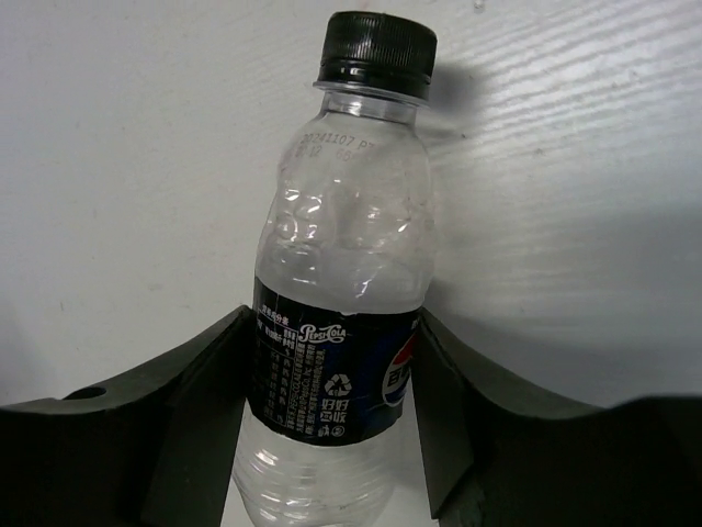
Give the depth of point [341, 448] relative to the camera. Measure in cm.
~12.2 cm.

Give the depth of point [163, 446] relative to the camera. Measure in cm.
~7.4 cm.

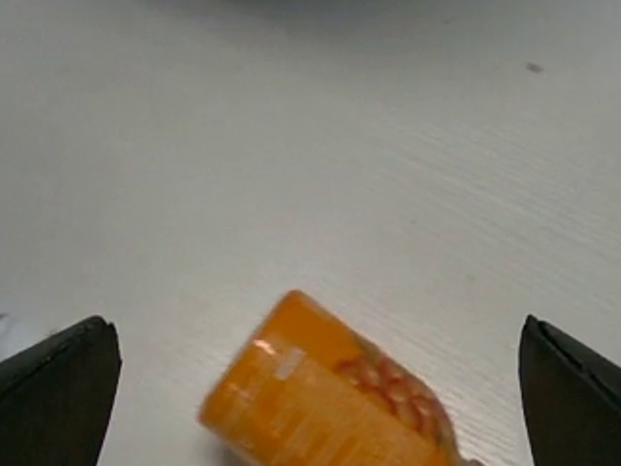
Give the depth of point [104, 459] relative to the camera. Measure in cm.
~31.6 cm.

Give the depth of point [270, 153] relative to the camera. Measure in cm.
~37.8 cm.

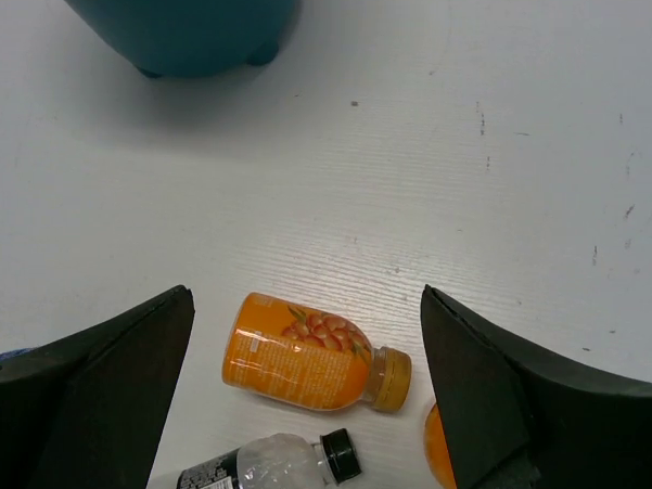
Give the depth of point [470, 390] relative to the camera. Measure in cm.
~10.1 cm.

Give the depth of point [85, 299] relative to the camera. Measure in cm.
~36.5 cm.

